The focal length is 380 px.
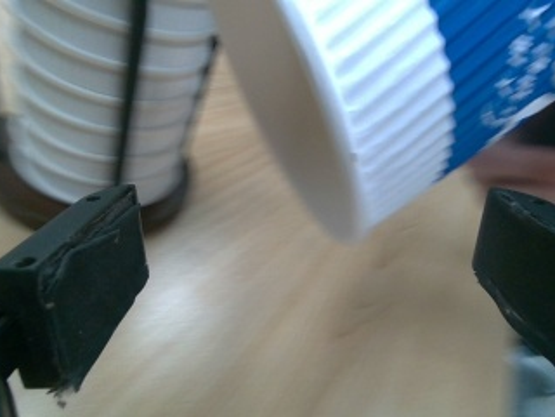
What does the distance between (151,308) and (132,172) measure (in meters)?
0.063

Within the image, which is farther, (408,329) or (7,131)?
(408,329)

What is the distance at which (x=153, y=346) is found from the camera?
157 mm

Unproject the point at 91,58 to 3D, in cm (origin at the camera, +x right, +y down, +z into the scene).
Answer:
(-6.7, -5.4, 13.5)

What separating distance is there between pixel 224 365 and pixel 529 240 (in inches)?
5.11

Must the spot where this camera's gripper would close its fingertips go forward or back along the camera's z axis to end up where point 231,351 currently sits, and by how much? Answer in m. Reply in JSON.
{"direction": "forward", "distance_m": 0.057}

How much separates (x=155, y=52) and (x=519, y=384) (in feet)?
0.873

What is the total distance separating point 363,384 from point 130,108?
0.163 meters

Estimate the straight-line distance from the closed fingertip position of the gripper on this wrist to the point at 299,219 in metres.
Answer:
0.143

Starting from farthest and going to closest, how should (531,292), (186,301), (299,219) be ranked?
(299,219)
(186,301)
(531,292)

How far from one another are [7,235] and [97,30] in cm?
10.1

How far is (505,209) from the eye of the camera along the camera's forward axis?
8.3cm

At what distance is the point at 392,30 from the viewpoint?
0.195 feet

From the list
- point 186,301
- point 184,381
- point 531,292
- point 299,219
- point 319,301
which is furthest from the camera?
point 299,219

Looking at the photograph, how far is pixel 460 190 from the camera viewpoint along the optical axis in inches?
15.65

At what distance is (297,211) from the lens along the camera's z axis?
0.261 m

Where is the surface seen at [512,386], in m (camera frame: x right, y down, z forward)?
(0.140, 0.106, 0.219)

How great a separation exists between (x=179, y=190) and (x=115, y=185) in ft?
0.159

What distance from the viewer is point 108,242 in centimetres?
8.0

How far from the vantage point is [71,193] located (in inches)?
6.99

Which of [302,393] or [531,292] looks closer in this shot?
[531,292]

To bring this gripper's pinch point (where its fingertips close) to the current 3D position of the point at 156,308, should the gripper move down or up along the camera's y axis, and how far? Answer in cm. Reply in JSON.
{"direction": "down", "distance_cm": 3.9}

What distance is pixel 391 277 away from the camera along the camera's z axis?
249 mm

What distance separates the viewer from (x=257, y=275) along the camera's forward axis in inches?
8.14

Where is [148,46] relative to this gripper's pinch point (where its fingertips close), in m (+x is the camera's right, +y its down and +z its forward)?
(-0.060, -0.065, 0.024)

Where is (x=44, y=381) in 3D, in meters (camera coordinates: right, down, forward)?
(-0.042, 0.031, 0.067)
